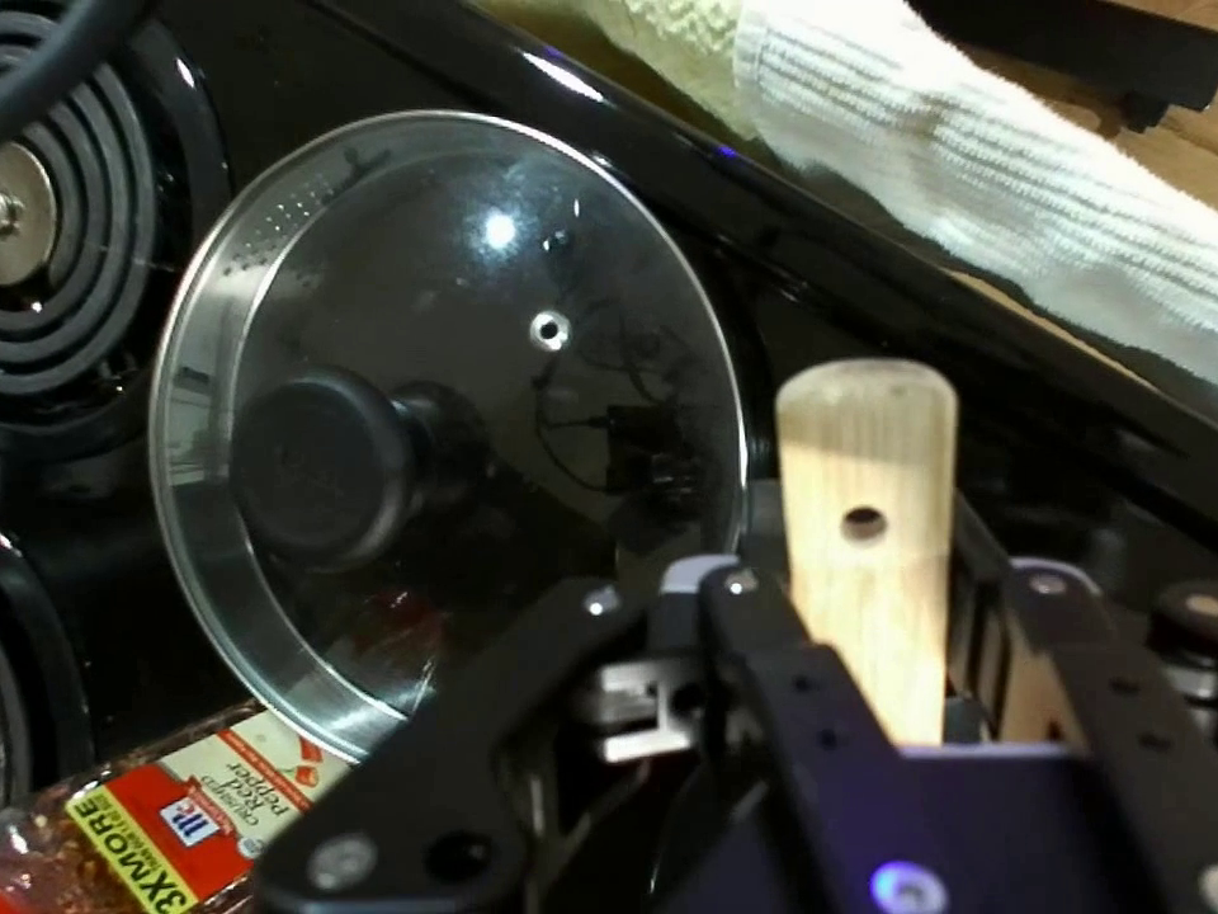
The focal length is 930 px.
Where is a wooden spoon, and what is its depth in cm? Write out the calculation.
Location: (870, 609)
Endpoints: (787, 549), (949, 555)
Span in pixels = sqrt((949 - 787)**2 + (555 - 549)**2) = 162 px
Physical span ~ 2.6 cm
Depth = focal length * physical span / span in pixels = 930 * 2.6 / 162 = 14.9 cm
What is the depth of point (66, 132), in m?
0.341
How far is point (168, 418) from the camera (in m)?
0.307
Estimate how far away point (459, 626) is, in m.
0.303
